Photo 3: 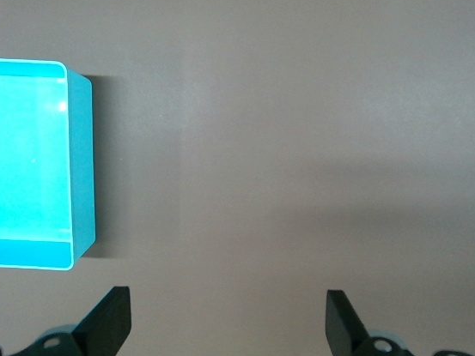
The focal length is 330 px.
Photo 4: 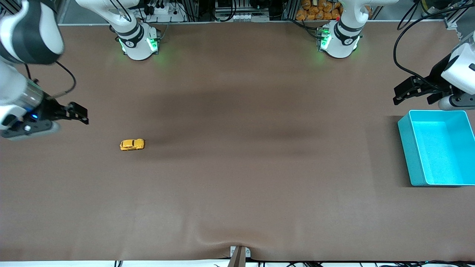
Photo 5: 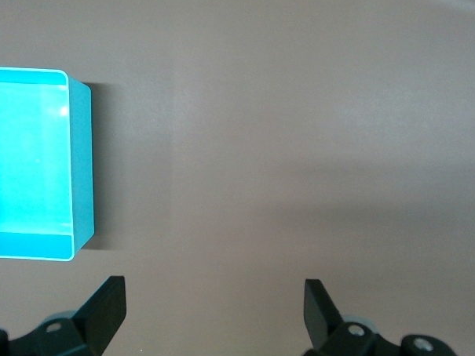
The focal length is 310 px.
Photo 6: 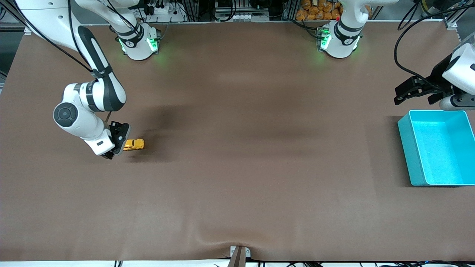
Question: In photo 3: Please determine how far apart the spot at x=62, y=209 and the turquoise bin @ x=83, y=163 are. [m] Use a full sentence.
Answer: Going straight from the spot at x=62, y=209 to the turquoise bin @ x=83, y=163 covers 0.114 m.

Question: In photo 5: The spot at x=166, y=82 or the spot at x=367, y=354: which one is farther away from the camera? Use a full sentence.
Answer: Of the spot at x=166, y=82 and the spot at x=367, y=354, the one farther from the camera is the spot at x=166, y=82.

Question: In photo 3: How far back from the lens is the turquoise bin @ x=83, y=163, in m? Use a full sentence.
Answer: Seen from the camera, the turquoise bin @ x=83, y=163 lies at a depth of 0.580 m.

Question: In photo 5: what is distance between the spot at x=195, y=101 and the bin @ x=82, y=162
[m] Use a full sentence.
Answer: The spot at x=195, y=101 and the bin @ x=82, y=162 are 0.242 m apart.

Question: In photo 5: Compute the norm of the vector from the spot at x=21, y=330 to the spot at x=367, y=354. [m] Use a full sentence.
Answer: The distance of the spot at x=21, y=330 from the spot at x=367, y=354 is about 0.801 m.

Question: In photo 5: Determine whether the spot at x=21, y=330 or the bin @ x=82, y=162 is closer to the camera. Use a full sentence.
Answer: Between the spot at x=21, y=330 and the bin @ x=82, y=162, the one closer to the camera is the bin @ x=82, y=162.

